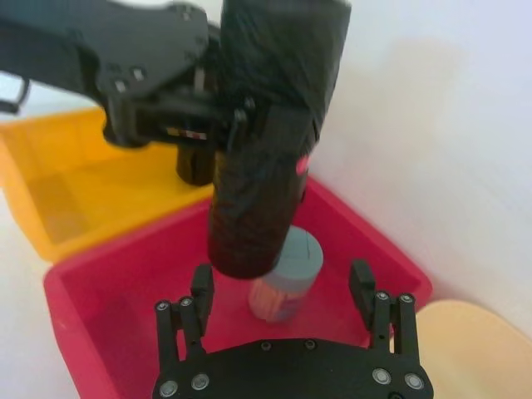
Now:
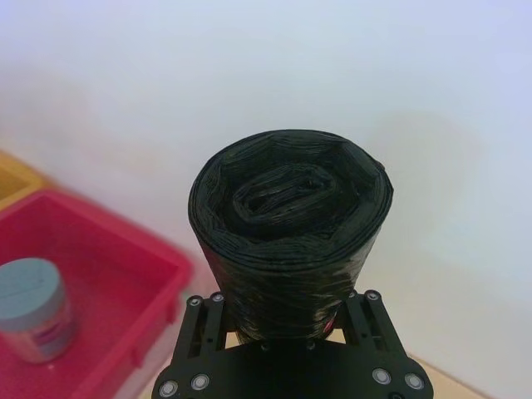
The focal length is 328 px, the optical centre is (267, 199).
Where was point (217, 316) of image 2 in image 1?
on the gripper
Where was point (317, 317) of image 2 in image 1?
on the gripper
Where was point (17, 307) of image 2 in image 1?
[291, 272]
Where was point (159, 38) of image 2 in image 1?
out of view
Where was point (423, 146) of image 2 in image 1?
out of view
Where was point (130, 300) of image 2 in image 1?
[343, 295]
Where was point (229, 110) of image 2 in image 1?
out of view
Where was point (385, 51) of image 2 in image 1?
out of view
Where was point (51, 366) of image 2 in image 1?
[274, 331]
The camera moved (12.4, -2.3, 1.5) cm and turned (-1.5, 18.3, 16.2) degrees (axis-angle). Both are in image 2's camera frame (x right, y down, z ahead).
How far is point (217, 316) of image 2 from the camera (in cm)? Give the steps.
Same point in image 1: it moves with the camera, so can't triangulate
Depth by eye ≈ 13.0 cm
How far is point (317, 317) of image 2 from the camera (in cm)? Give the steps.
Same point in image 1: it moves with the camera, so can't triangulate
Depth by eye ≈ 10.5 cm
